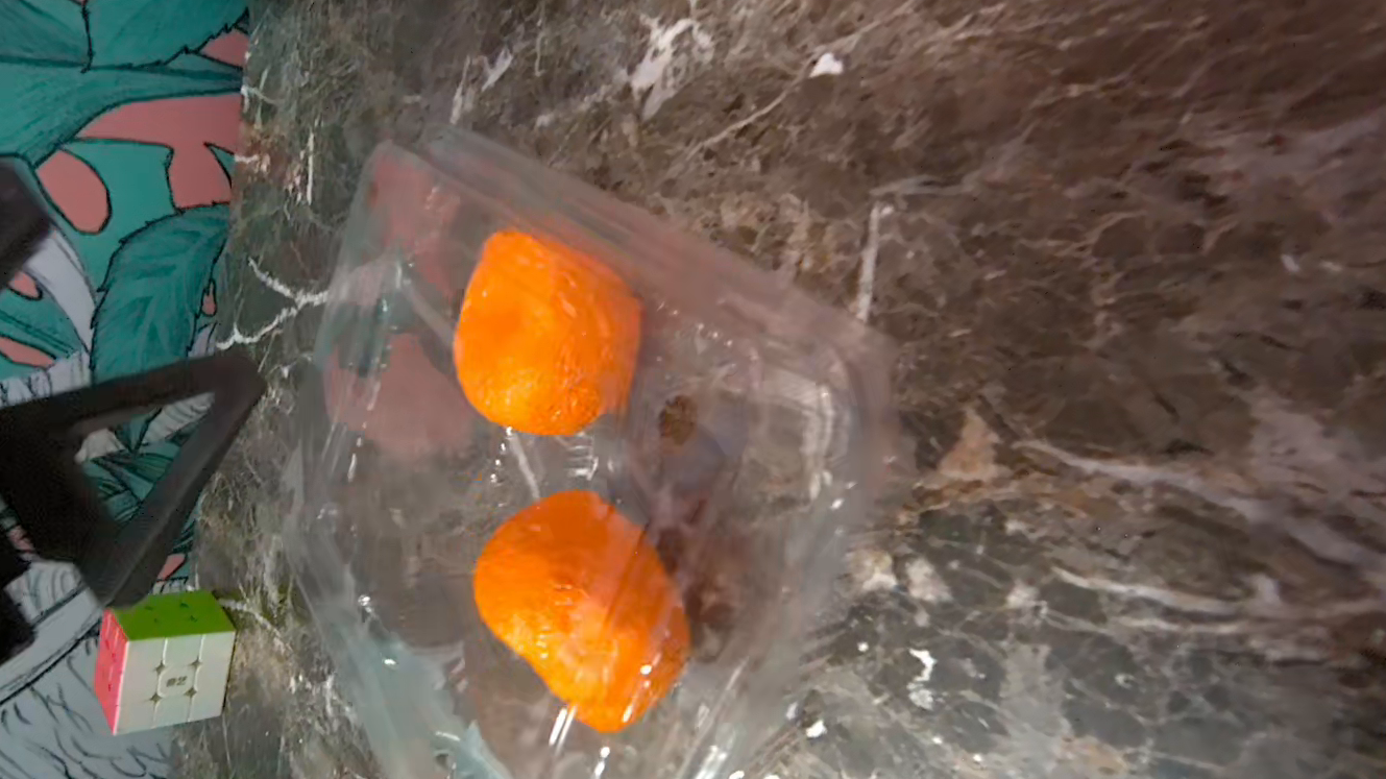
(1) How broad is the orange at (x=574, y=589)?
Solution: 4.4 centimetres
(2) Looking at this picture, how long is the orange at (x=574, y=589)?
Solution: 6.1 centimetres
